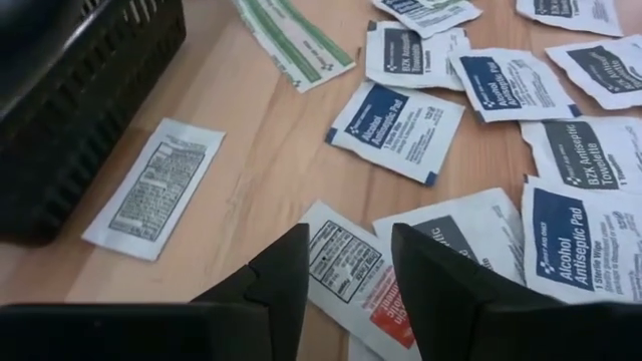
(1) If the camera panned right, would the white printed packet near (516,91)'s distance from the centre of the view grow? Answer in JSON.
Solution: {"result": "no"}
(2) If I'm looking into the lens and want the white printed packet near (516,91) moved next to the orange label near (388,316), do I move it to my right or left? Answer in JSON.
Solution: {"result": "right"}
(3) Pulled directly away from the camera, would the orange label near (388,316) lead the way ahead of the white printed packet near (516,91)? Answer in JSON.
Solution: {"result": "no"}
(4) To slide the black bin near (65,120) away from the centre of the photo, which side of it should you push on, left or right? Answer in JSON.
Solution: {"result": "right"}
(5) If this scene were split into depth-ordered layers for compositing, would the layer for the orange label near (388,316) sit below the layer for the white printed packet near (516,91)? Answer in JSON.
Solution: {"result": "no"}
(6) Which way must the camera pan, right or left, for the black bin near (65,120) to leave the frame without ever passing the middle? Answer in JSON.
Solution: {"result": "right"}
